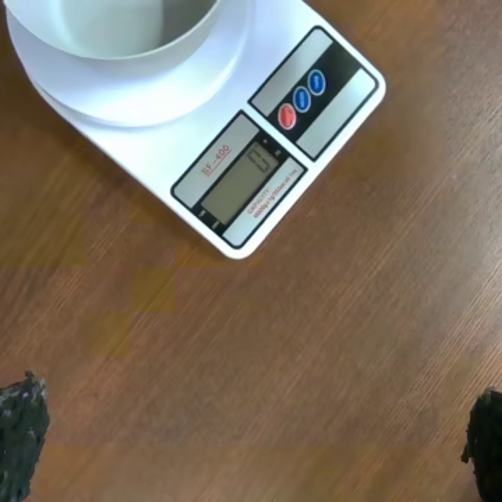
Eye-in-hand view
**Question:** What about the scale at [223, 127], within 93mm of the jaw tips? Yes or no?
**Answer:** no

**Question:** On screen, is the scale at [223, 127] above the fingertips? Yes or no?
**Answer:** Yes.

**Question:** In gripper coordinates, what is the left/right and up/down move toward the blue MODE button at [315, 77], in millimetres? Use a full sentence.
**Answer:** To line the gripper up with the blue MODE button at [315, 77] in its own frame, it should move 32mm to the right and 46mm up.

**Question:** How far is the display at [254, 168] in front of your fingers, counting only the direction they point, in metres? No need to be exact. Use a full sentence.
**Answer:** Counting only the direction the gripper points, the display at [254, 168] is ahead of the jaw tips by 0.20m.

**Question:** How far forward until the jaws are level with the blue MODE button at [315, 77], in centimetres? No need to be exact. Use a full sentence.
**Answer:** Along the tool axis, the blue MODE button at [315, 77] sits beyond the tool tip by 23cm.

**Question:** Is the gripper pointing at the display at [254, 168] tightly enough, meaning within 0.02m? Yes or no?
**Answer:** yes

